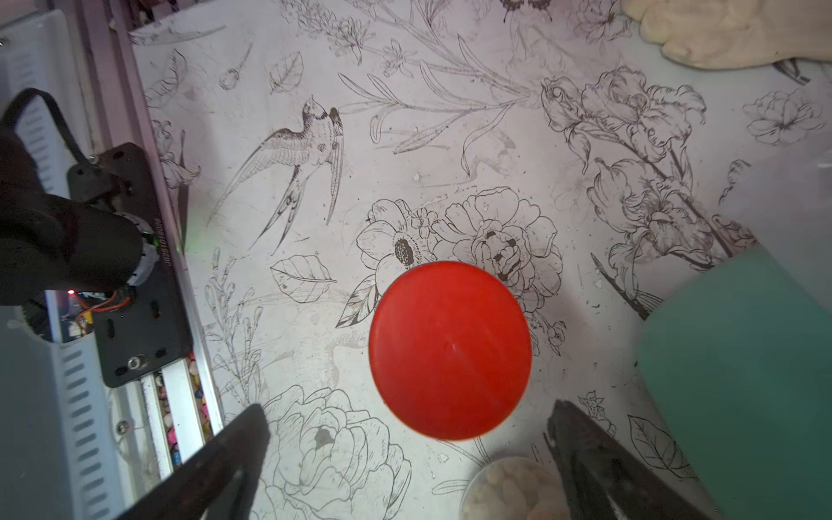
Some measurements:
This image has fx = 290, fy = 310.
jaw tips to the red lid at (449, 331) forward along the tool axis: 3 centimeters
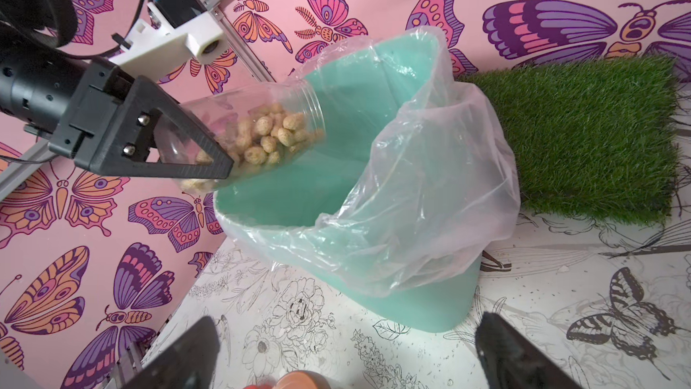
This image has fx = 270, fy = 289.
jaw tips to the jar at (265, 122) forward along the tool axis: 15 centimeters
